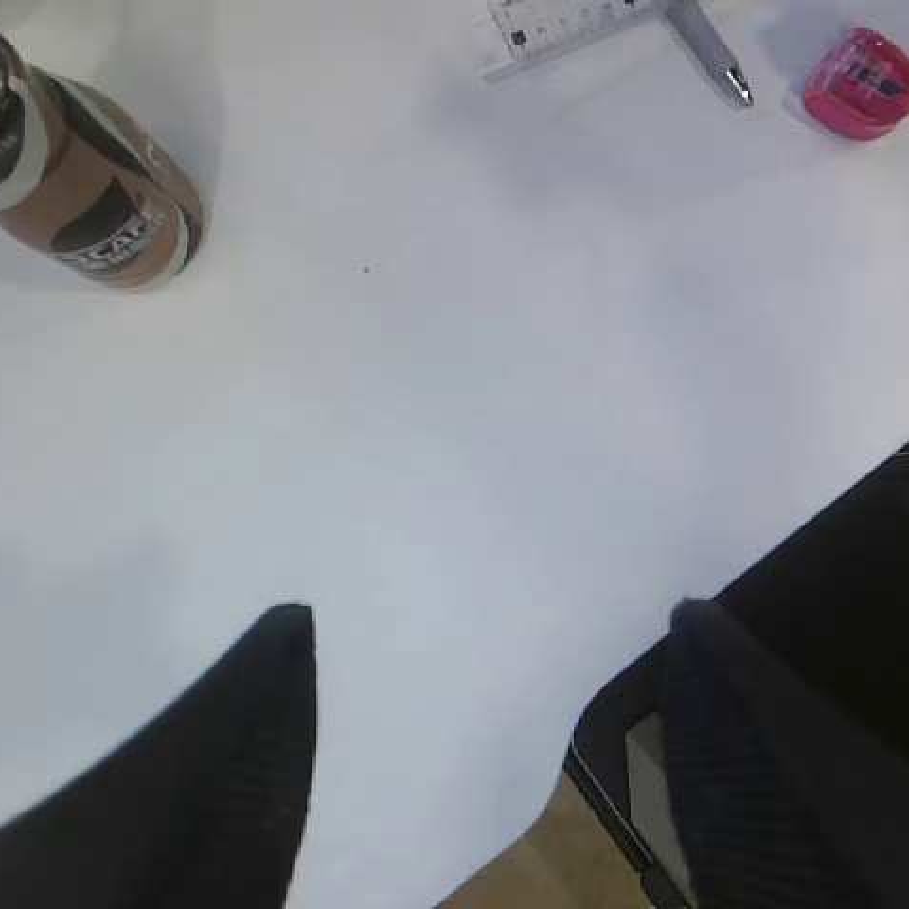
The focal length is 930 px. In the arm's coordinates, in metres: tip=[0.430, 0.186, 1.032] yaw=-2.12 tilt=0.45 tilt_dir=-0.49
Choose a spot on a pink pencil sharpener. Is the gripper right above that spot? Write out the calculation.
Pink pencil sharpener: pixel (864, 86)
Where the gripper would land: (496, 551)
Error right in the picture ≈ 0.146 m
Error up in the picture ≈ 0.188 m
Picture right, in the arm's axes = (cos(yaw), sin(yaw)) = (cos(-2.12), sin(-2.12)) = (-0.522, -0.853)
Picture up, in the arm's axes = (-sin(yaw), cos(yaw)) = (0.853, -0.522)
Move = error right × picture right + error up × picture up = 0.146 × (-0.522, -0.853) + 0.188 × (0.853, -0.522) = (0.084, -0.223) m
Target = tip + move = (0.430, 0.186) + (0.084, -0.223) = (0.514, -0.037) m
Length of the move = √(0.084² + (-0.223)²) = 0.238 m
Lined up (within 0.02 m)? 0.238 ≥ 0.02, so no
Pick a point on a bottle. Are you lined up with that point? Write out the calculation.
Bottle: pixel (57, 161)
Where the gripper would land: (496, 551)
Error right in the picture ≈ -0.132 m
Error up in the picture ≈ 0.121 m
Picture right, in the arm's axes = (cos(yaw), sin(yaw)) = (cos(-2.12), sin(-2.12)) = (-0.522, -0.853)
Picture up, in the arm's axes = (-sin(yaw), cos(yaw)) = (0.853, -0.522)
Move = error right × picture right + error up × picture up = -0.132 × (-0.522, -0.853) + 0.121 × (0.853, -0.522) = (0.172, 0.049) m
Target = tip + move = (0.430, 0.186) + (0.172, 0.049) = (0.602, 0.235) m
Length of the move = √(0.172² + 0.049²) = 0.179 m
Lined up (within 0.02 m)? 0.179 ≥ 0.02, so no
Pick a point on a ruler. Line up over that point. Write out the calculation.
Ruler: pixel (529, 33)
Where the gripper would land: (496, 551)
Error right in the picture ≈ 0.012 m
Error up in the picture ≈ 0.218 m
Picture right, in the arm's axes = (cos(yaw), sin(yaw)) = (cos(-2.12), sin(-2.12)) = (-0.522, -0.853)
Picture up, in the arm's axes = (-sin(yaw), cos(yaw)) = (0.853, -0.522)
Move = error right × picture right + error up × picture up = 0.012 × (-0.522, -0.853) + 0.218 × (0.853, -0.522) = (0.180, -0.124) m
Target = tip + move = (0.430, 0.186) + (0.180, -0.124) = (0.610, 0.062) m
Length of the move = √(0.180² + (-0.124)²) = 0.219 m
Already lined up (within 0.02 m)? 0.219 ≥ 0.02, so no
